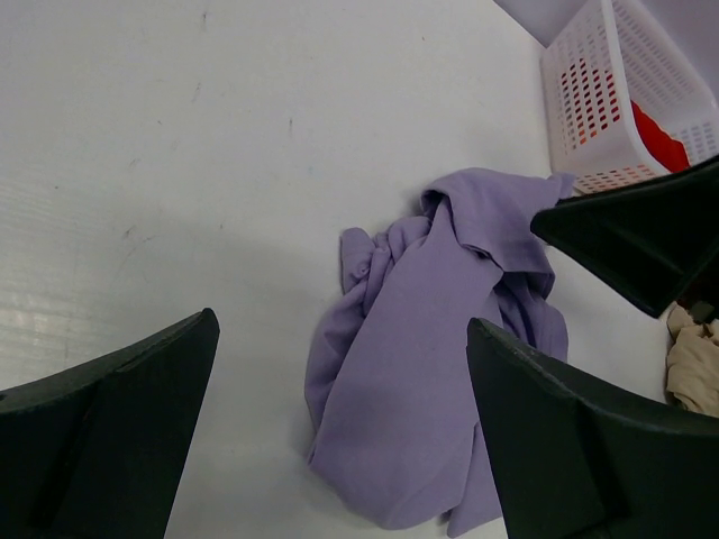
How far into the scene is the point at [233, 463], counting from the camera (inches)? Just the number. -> 9.1
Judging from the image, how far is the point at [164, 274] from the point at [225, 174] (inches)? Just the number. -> 2.9
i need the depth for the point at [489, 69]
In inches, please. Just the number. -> 19.4
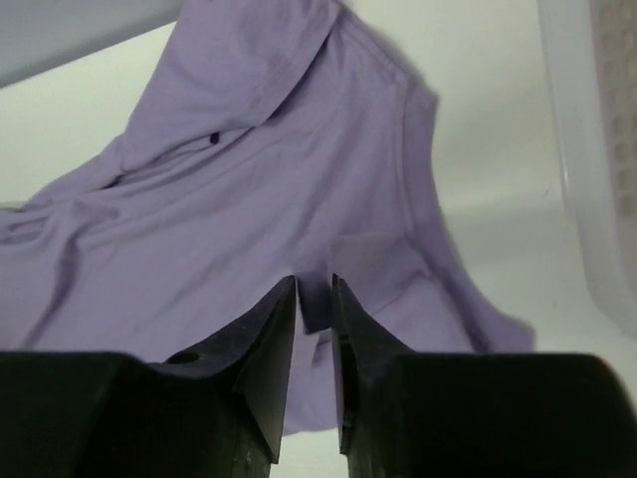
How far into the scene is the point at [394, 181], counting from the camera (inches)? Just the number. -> 10.7
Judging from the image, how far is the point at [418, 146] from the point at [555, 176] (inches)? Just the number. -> 3.4
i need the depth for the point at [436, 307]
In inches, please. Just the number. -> 10.8
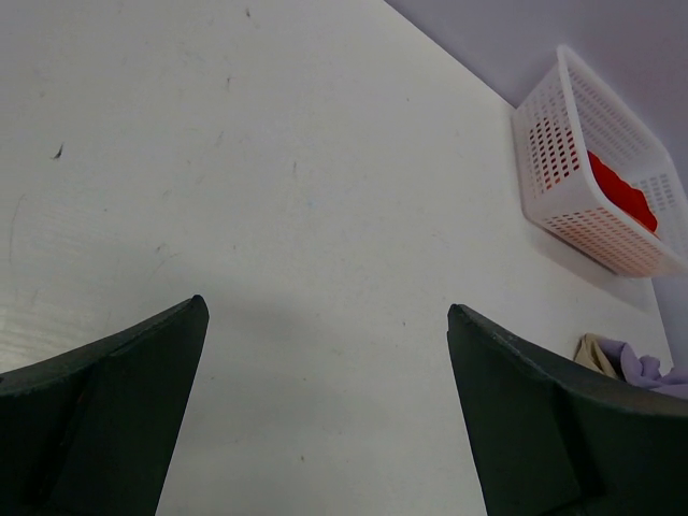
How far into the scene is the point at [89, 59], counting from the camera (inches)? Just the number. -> 11.0
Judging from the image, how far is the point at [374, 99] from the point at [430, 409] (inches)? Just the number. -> 12.5
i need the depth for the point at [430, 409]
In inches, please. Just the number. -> 13.9
